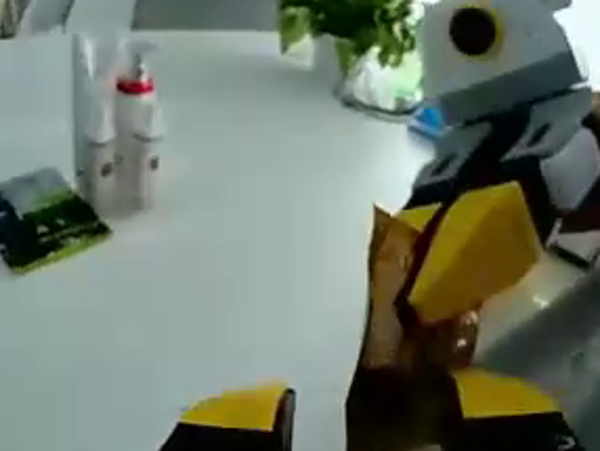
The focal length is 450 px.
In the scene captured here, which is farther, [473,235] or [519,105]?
[519,105]

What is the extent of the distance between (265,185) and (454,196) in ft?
1.389

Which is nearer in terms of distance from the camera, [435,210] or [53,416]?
[435,210]

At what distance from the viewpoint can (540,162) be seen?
0.411ft

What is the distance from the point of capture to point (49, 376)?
26.8 centimetres

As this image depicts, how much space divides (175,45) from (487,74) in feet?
3.668

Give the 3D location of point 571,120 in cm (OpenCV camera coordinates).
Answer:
(10.1, -3.8, 14.1)

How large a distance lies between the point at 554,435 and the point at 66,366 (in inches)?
12.16

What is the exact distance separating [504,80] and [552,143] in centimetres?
5.4

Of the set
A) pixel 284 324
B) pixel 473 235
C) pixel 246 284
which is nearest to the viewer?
pixel 473 235

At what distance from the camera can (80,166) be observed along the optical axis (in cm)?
41.9

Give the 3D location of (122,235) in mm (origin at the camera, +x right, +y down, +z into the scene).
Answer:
(-176, 14, 418)

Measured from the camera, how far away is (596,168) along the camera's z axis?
5.34 inches

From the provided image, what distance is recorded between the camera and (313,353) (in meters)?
0.351

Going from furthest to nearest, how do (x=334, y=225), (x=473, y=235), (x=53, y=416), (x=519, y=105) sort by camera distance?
(x=334, y=225), (x=53, y=416), (x=519, y=105), (x=473, y=235)

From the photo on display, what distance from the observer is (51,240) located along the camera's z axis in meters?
0.378

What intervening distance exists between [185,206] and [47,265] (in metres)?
0.178

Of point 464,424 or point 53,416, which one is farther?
point 53,416

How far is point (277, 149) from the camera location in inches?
26.54

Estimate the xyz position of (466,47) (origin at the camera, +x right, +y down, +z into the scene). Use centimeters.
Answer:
(7.3, -7.9, 17.7)

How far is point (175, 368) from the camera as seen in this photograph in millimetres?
309

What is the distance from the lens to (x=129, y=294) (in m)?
0.357

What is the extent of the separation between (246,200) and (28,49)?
2.502ft
